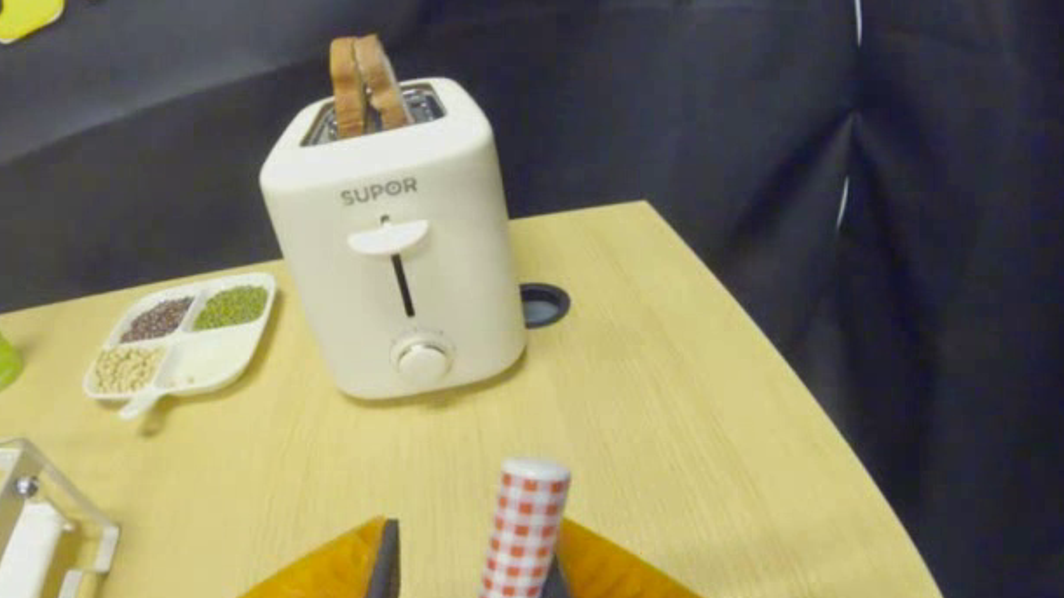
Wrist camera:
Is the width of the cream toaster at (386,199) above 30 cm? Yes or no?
No.
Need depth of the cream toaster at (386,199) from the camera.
About 25.8 cm from the camera.
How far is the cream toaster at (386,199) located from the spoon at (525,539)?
Close to 20.3 cm.
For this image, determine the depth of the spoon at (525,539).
I'd say 8.9 cm.
